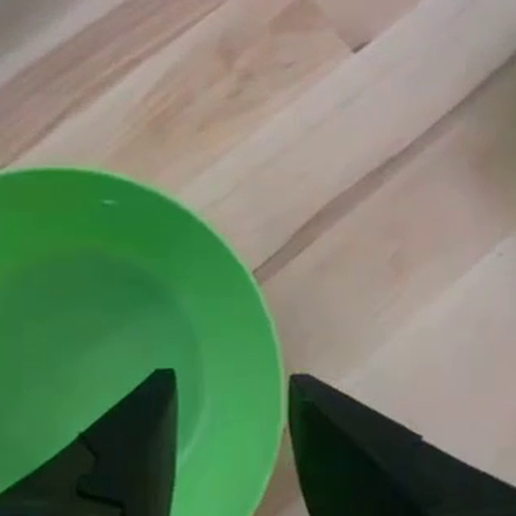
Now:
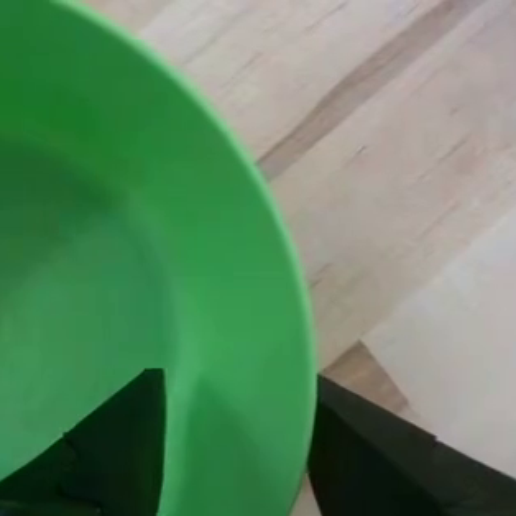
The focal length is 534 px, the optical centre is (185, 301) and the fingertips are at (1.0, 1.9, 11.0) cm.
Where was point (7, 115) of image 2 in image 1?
[99, 242]
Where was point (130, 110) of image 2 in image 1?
[175, 243]
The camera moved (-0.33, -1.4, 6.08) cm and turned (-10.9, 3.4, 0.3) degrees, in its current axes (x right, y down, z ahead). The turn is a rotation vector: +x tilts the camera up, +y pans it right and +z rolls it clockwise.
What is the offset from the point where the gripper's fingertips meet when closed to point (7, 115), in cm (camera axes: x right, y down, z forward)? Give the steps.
Match in image 1: (99, 242)
Lens distortion: small
Corrected for the turn = (99, 242) rotated by (10.9, -3.4, -0.3) degrees = (61, 135)
Parallax in x = 61 - 7 = 54 px
Pixels from centre = 61 - 185 = -124 px
Depth = (focal length · move right - pixels from centre · move ahead) / parallax = (534 · (-0.33) - (-124) · 6.08) / 54 = (-176.22 - (-753.92)) / 54 = 577.7 / 54 = 10.7 cm
Right of the camera = (x - centre x) · depth / focal length = (7 - 185) · 10.7 / 534 = -3.6 cm
Down from the camera = (y - centre y) · depth / focal length = (115 - 301) · 10.7 / 534 = -3.7 cm
From the fingertips = (right, down, depth) - fingertips = (-3.6, -3.7, 10.7) - (1.0, 1.9, 11.0) = (-4.6, -5.6, -0.3) cm
Would the fingertips close on that exact spot? no
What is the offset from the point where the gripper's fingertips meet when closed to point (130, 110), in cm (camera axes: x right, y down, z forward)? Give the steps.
Match in image 1: (175, 243)
Lens distortion: small
Corrected for the turn = (175, 243) rotated by (10.9, -3.4, -0.3) degrees = (141, 137)
Parallax in y = 137 - 110 = 27 px
Pixels from centre = 137 - 301 = -164 px
Depth = (focal length · move down - pixels from centre · move ahead) / parallax = (534 · (-1.4) - (-164) · 6.08) / 27 = (-747.6 - (-997.12)) / 27 = 249.52 / 27 = 9.2 cm
Right of the camera = (x - centre x) · depth / focal length = (130 - 185) · 9.2 / 534 = -0.9 cm
Down from the camera = (y - centre y) · depth / focal length = (110 - 301) · 9.2 / 534 = -3.3 cm
From the fingertips = (right, down, depth) - fingertips = (-0.9, -3.3, 9.2) - (1.0, 1.9, 11.0) = (-1.9, -5.2, -1.8) cm
Would the fingertips close on that exact spot? no
